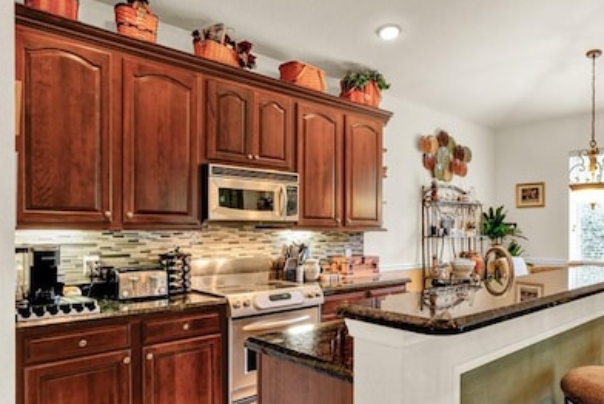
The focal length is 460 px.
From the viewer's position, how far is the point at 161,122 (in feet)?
10.2

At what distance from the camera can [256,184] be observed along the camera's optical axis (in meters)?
3.45

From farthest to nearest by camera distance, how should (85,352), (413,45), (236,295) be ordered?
(413,45), (236,295), (85,352)

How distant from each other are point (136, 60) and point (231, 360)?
1.93 m

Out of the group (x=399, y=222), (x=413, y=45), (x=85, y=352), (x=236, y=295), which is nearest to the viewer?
(x=85, y=352)

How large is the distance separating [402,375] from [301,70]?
3.10m

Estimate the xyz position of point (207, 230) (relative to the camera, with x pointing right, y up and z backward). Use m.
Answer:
(-0.69, -0.23, -3.64)

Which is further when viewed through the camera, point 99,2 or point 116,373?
point 99,2

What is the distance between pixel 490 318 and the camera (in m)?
1.15

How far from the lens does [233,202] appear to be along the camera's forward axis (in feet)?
11.0

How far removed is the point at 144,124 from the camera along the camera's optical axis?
3.05 metres

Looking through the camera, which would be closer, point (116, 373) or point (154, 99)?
point (116, 373)

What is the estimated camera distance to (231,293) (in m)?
3.09

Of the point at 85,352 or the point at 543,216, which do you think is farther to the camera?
the point at 543,216

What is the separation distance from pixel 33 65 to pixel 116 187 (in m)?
0.72

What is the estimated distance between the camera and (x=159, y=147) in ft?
10.2

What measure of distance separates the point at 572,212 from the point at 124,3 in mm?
5159

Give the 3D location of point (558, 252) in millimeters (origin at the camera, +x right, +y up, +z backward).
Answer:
(3289, -637, -5438)

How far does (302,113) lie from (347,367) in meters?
2.75

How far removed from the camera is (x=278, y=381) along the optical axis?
1595 millimetres

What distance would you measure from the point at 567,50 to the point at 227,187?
3285 millimetres

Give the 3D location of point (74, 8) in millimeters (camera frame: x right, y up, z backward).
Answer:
(-1221, 1051, -2879)

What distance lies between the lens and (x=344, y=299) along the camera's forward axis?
3.64 m
